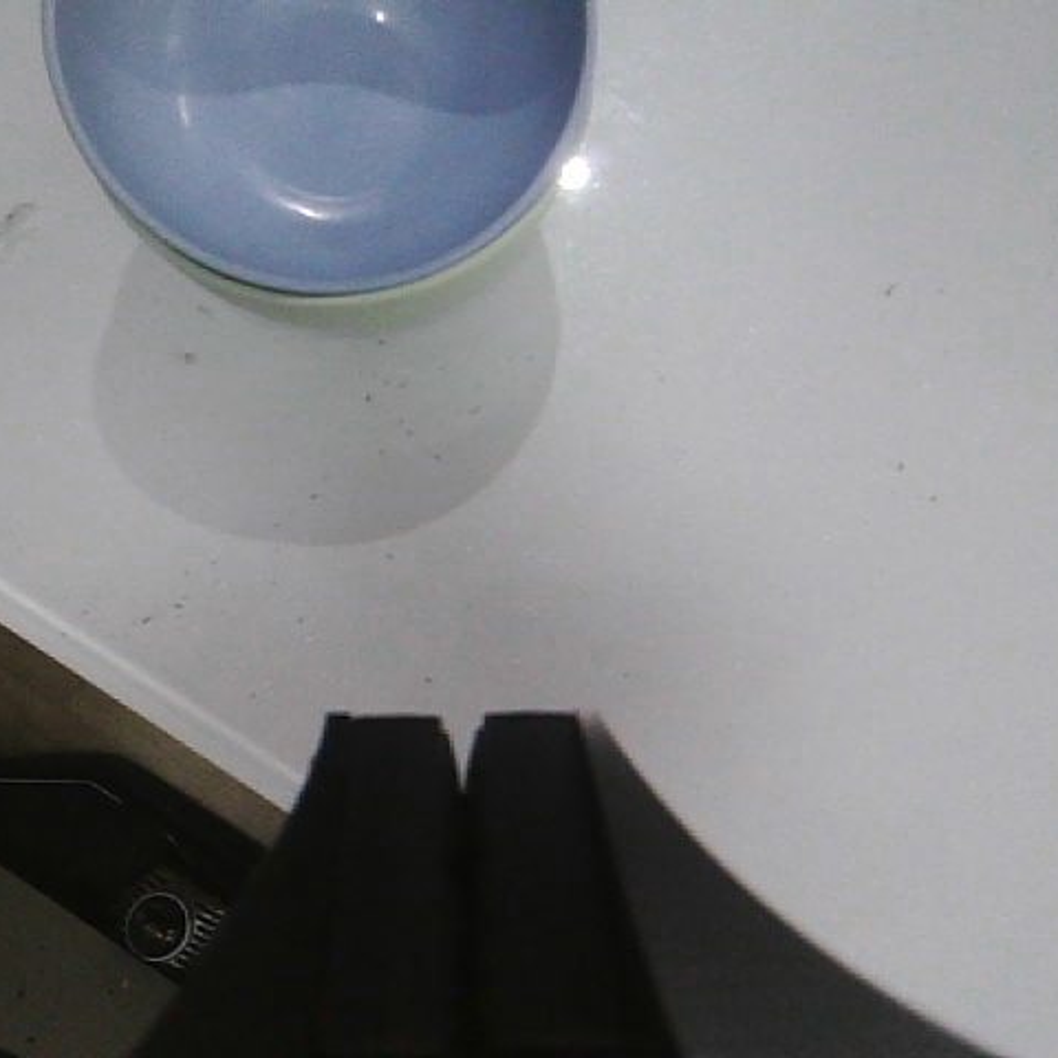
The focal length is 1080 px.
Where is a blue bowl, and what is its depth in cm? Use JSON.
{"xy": [309, 144], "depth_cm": 33.9}
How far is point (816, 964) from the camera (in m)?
0.076
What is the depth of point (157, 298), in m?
0.333
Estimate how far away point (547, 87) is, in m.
0.295
